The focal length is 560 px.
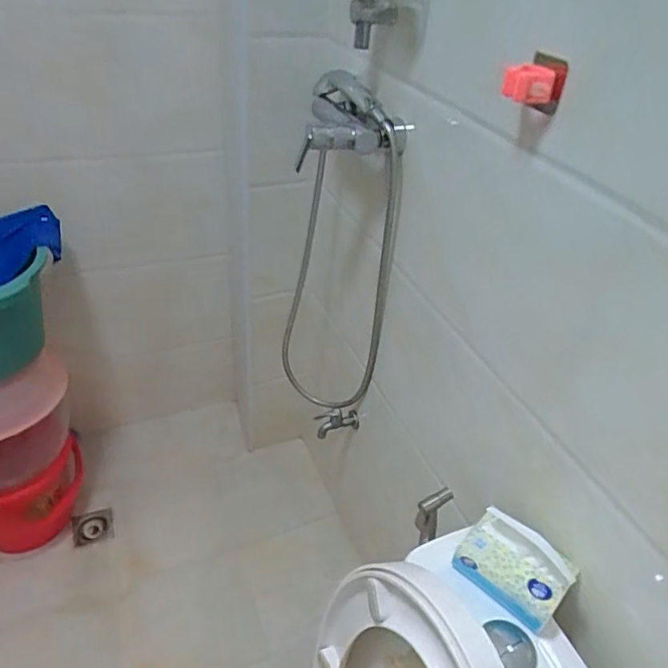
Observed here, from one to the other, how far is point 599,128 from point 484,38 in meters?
0.333

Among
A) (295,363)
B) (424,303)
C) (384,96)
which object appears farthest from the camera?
(295,363)

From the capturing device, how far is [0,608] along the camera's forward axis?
1.563 meters

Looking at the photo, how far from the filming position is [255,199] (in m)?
1.441

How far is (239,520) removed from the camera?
1.766 meters

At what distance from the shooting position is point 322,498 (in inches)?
68.61

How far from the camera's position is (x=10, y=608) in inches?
61.50

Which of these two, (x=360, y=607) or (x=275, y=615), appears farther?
(x=275, y=615)

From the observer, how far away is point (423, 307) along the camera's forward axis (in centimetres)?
120.1

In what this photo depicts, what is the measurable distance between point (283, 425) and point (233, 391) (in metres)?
0.215

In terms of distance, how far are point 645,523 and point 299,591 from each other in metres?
1.070

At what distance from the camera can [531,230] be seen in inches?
42.09

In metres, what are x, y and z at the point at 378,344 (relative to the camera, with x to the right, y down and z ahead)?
(0.104, 0.023, 1.311)

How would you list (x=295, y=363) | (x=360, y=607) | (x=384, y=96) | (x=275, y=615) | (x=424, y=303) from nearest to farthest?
(x=360, y=607) → (x=384, y=96) → (x=424, y=303) → (x=275, y=615) → (x=295, y=363)

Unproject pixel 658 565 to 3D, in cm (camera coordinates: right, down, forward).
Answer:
(41.6, 29.7, 71.7)

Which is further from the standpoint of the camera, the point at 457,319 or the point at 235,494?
the point at 235,494

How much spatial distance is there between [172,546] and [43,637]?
391 millimetres

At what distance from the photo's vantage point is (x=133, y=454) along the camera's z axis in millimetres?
1979

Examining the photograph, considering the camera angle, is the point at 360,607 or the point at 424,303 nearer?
the point at 360,607

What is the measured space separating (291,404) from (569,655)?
4.243 ft

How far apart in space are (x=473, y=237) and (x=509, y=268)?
10.4 cm

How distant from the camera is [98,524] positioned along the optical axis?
5.595ft

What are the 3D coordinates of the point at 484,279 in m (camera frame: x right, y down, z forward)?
(0.312, -0.112, 1.162)
